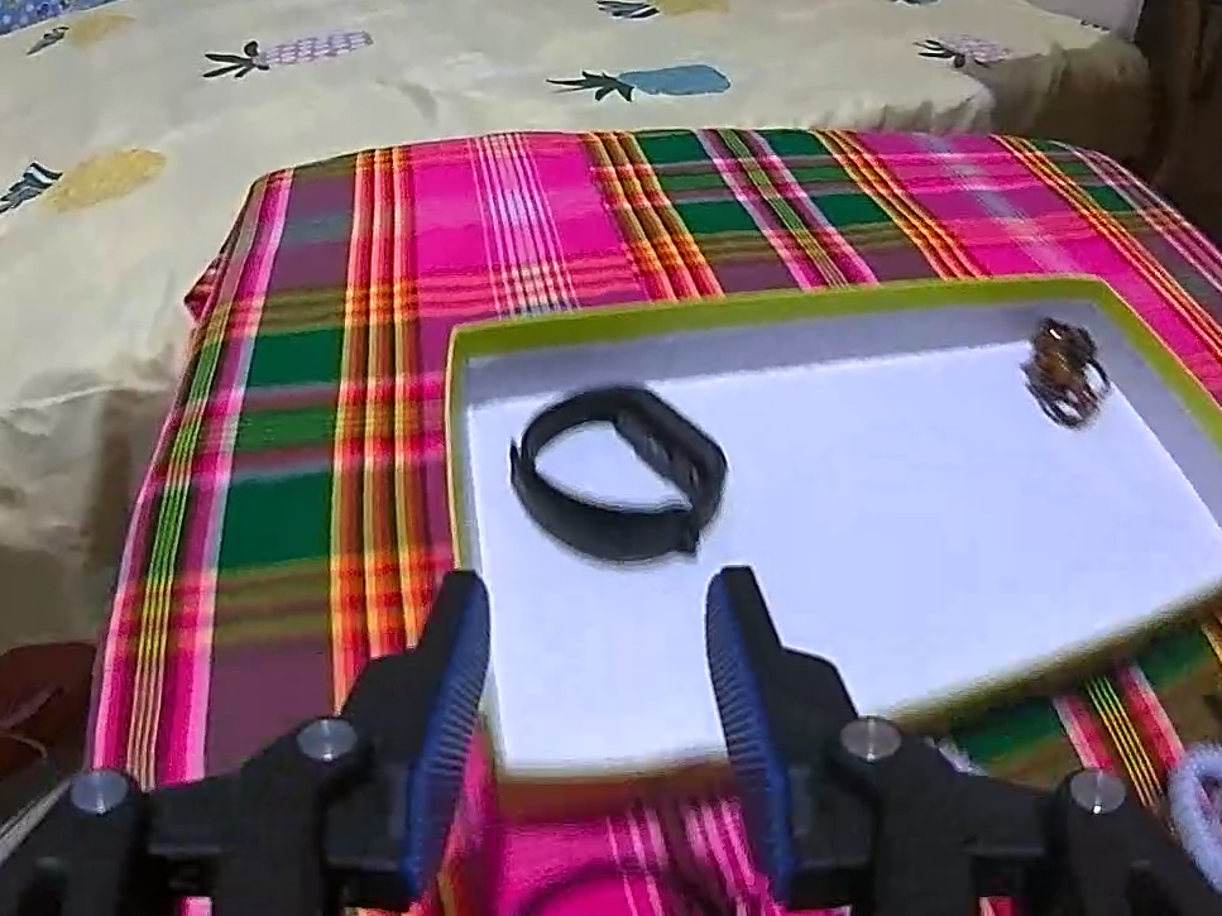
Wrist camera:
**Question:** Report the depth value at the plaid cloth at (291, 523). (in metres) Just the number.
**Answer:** 0.226

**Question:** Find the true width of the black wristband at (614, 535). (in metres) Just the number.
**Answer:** 0.063

